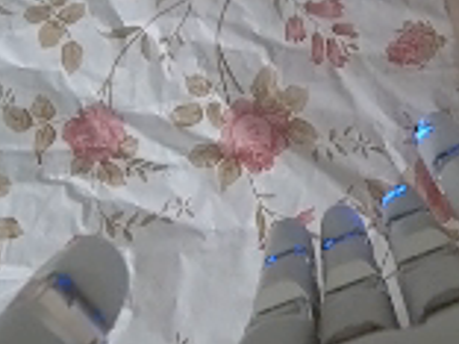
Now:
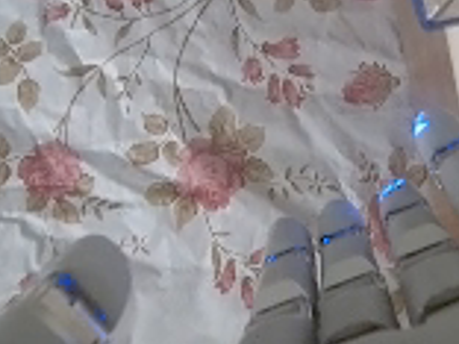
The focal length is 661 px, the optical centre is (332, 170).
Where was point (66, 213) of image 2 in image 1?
[110, 175]
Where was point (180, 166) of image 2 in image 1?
[224, 127]
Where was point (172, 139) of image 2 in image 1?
[214, 100]
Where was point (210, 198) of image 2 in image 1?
[254, 159]
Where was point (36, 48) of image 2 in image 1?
[79, 10]
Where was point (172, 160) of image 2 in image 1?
[215, 121]
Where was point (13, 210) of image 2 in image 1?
[58, 172]
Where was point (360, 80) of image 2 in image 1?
[405, 39]
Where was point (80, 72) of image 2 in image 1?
[123, 33]
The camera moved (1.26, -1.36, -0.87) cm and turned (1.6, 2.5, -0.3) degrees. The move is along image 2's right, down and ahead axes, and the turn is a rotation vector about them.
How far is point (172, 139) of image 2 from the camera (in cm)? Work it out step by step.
In image 1: (214, 100)
Lens distortion: small, but non-square pixels can throw off triangulation
Depth by eye ≈ 52.2 cm
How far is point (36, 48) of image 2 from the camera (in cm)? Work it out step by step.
In image 1: (79, 10)
Lens distortion: small, but non-square pixels can throw off triangulation
Depth by eye ≈ 52.9 cm
